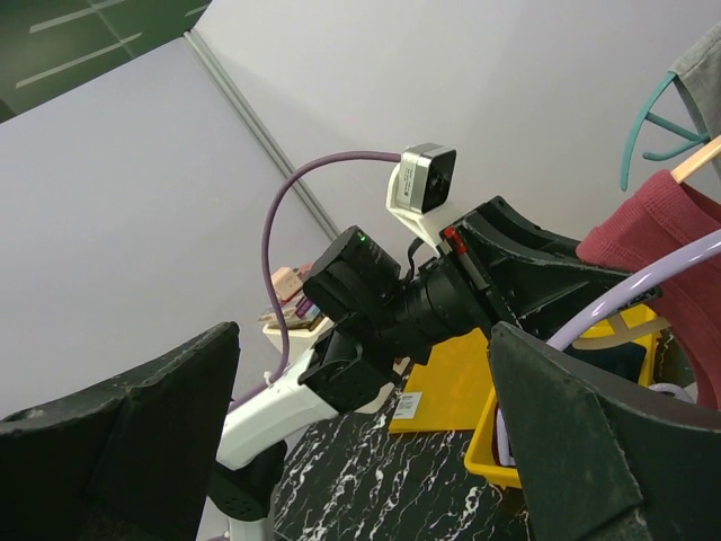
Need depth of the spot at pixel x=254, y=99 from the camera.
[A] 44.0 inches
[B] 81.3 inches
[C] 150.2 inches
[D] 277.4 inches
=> [A]
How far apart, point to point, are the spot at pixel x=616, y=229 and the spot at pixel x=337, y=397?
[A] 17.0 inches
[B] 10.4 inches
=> [B]
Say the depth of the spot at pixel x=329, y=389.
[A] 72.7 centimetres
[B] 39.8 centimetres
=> [B]
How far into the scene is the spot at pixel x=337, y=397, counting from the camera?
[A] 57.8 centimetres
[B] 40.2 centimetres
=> [B]
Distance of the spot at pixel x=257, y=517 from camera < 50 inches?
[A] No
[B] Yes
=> [B]
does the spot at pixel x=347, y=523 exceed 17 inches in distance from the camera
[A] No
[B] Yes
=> [B]
